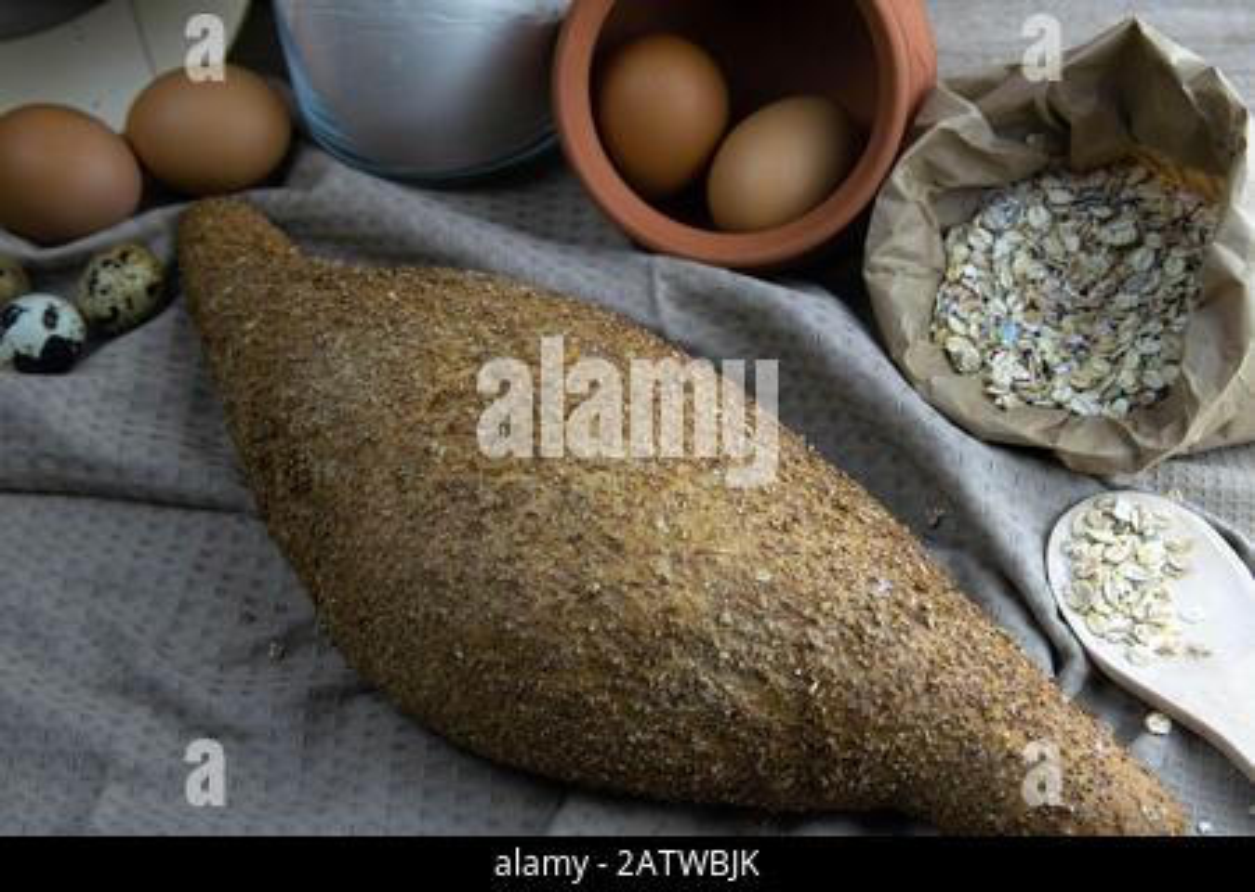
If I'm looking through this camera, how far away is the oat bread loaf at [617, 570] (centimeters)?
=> 73.2
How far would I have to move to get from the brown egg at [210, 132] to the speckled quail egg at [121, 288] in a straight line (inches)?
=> 2.5
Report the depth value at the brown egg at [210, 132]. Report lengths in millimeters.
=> 866
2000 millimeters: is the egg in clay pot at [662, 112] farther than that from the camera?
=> no
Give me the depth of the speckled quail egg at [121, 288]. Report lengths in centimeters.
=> 85.1
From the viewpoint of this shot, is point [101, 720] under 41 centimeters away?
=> no
